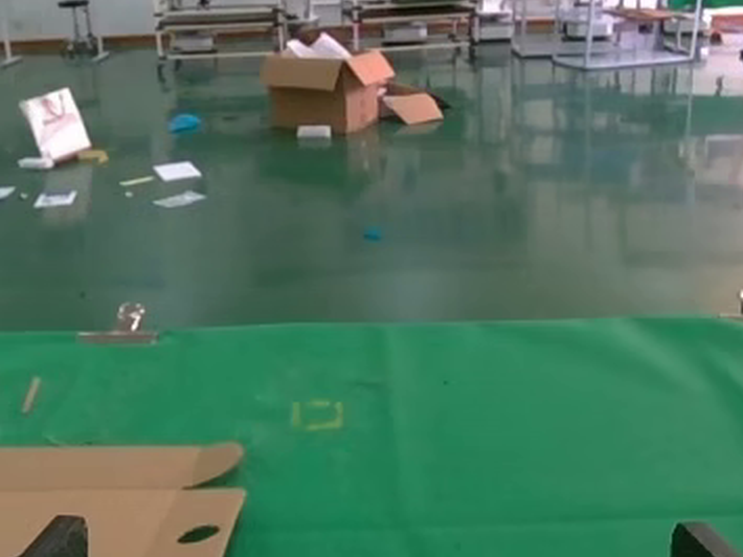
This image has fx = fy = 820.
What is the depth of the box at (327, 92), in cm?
432.6
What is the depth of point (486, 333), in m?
0.741
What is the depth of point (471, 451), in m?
0.577
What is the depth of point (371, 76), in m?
4.244
